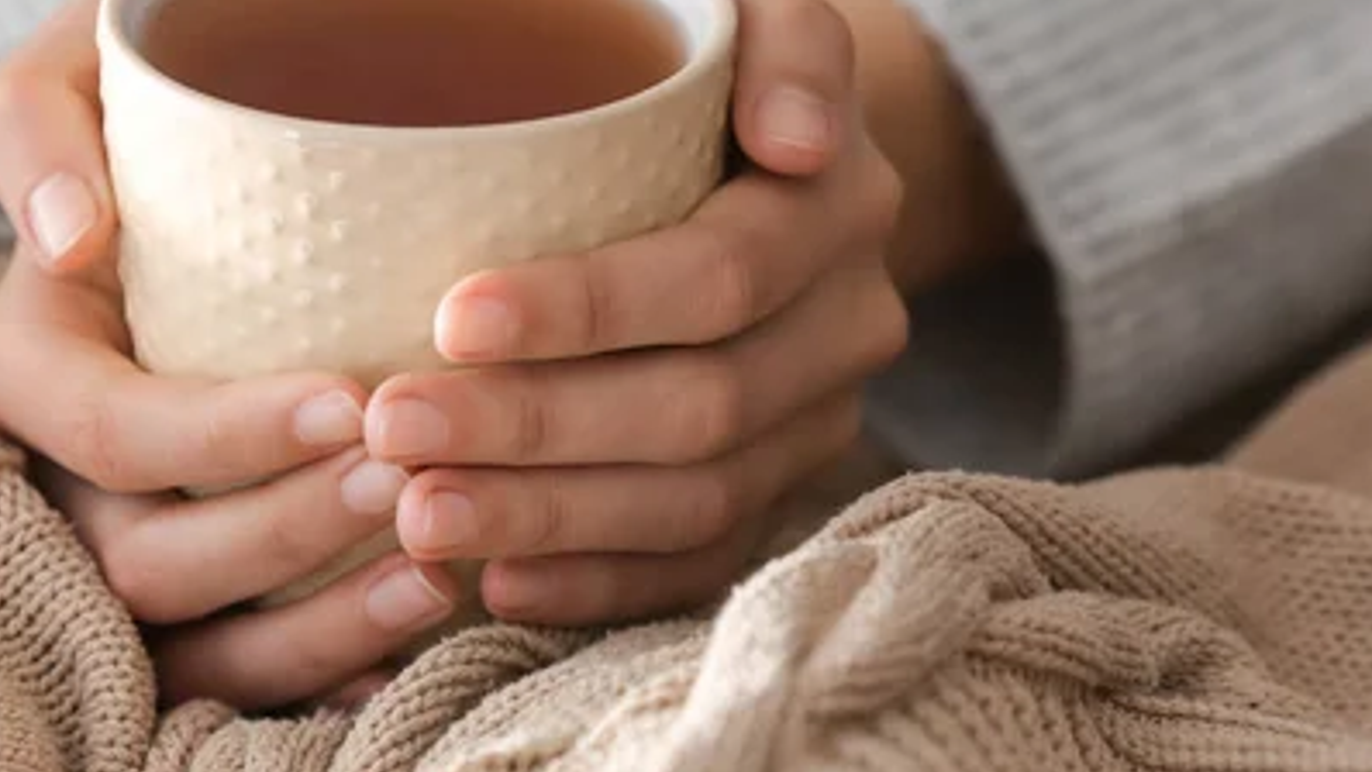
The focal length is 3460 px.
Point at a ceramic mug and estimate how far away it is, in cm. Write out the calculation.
Position in the image: (387, 194)
Edge pixels: (118, 249), (732, 36)
Span in pixels = sqrt((732 - 118)**2 + (249 - 36)**2) = 650 px
Actual span ~ 9.6 cm
Distance = focal length * actual span / span in pixels = 3460 * 9.6 / 650 = 51.1 cm
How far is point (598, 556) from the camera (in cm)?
55.2
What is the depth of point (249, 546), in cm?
54.0
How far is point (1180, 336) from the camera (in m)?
0.70
